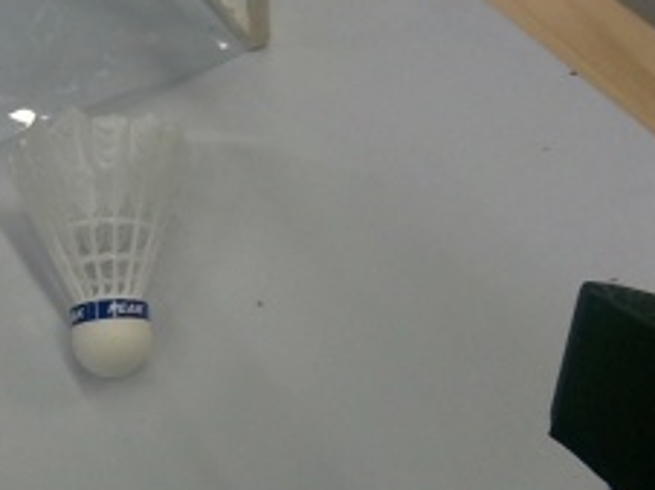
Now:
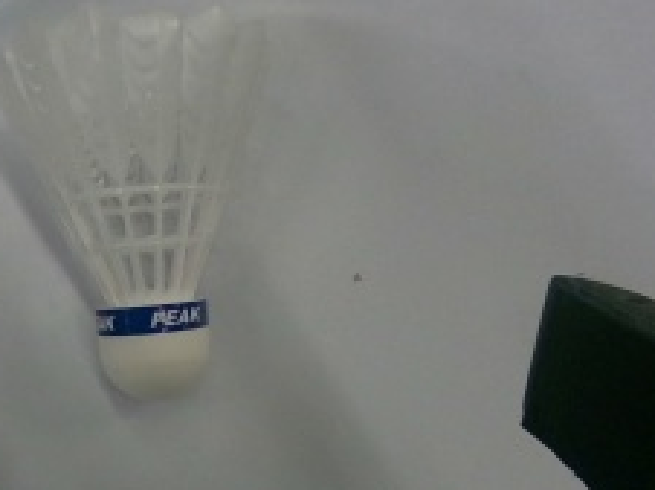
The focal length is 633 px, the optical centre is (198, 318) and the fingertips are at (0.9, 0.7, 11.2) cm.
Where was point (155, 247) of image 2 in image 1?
[111, 260]
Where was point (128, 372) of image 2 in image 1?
[91, 350]
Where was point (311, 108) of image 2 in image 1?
[226, 197]
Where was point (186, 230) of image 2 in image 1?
[134, 250]
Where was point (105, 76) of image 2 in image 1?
[82, 148]
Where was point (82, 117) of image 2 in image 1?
[66, 174]
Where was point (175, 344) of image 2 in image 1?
[125, 327]
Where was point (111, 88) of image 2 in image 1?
[85, 156]
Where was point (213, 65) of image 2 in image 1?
[149, 145]
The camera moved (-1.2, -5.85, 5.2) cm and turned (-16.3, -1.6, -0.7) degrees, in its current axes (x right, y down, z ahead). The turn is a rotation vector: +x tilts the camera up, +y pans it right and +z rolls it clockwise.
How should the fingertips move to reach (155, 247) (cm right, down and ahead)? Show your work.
Match in image 1: (111, 260)
Lens distortion: small
With the camera's turn undone = (111, 260) rotated by (16.3, 1.6, 0.7) degrees = (125, 68)
Shift in y = 68 − 247 = -179 px
Pixels from centre = 68 − 318 = -250 px
Depth = (focal length × move down − pixels from centre × move ahead) ÷ shift = (633 × (-5.85) − (-250) × 5.2) ÷ (-179) = (-3703.05 − (-1300)) ÷ (-179) = -2403.05 ÷ (-179) = 13.4 cm
Right of the camera = (x − centre x) × depth ÷ focal length = (155 − 198) × 13.4 ÷ 633 = -0.9 cm
Down from the camera = (y − centre y) × depth ÷ focal length = (247 − 318) × 13.4 ÷ 633 = -1.5 cm
From the fingertips = (right, down, depth) − fingertips = (-0.9, -1.5, 13.4) − (0.9, 0.7, 11.2) = (-1.8, -2.2, 2.2) cm
Would the fingertips close on that exact spot? no
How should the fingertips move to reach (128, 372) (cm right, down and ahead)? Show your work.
Match in image 1: (91, 350)
Lens distortion: small
With the camera's turn undone = (91, 350) rotated by (16.3, 1.6, 0.7) degrees = (107, 166)
Shift in y = 166 − 372 = -206 px
Pixels from centre = 166 − 318 = -152 px
Depth = (focal length × move down − pixels from centre × move ahead) ÷ shift = (633 × (-5.85) − (-152) × 5.2) ÷ (-206) = (-3703.05 − (-790.4)) ÷ (-206) = -2912.65 ÷ (-206) = 14.1 cm
Right of the camera = (x − centre x) × depth ÷ focal length = (128 − 198) × 14.1 ÷ 633 = -1.6 cm
Down from the camera = (y − centre y) × depth ÷ focal length = (372 − 318) × 14.1 ÷ 633 = 1.2 cm
From the fingertips = (right, down, depth) − fingertips = (-1.6, 1.2, 14.1) − (0.9, 0.7, 11.2) = (-2.5, 0.5, 2.9) cm
Would the fingertips close on that exact spot? no
